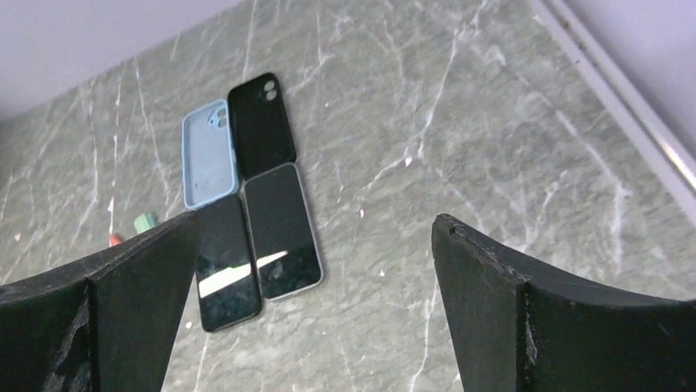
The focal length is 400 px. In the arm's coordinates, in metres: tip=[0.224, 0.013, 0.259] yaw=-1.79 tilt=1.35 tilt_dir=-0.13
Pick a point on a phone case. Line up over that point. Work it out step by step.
Phone case: at (211, 181)
Spot straight below the gripper: (423, 309)
Error right in the picture ≈ -0.251 m
Error up in the picture ≈ 0.164 m
Picture right, in the arm's axes = (cos(yaw), sin(yaw)) = (cos(-1.79), sin(-1.79)) = (-0.217, -0.976)
Picture up, in the arm's axes = (-sin(yaw), cos(yaw)) = (0.976, -0.217)
Move = error right × picture right + error up × picture up = -0.251 × (-0.217, -0.976) + 0.164 × (0.976, -0.217) = (0.215, 0.209) m
New position = tip + move = (0.224, 0.013) + (0.215, 0.209) = (0.439, 0.222) m
Length of the move = √(0.215² + 0.209²) = 0.300 m
Already lined up (within 0.02 m)? 0.300 ≥ 0.02, so no
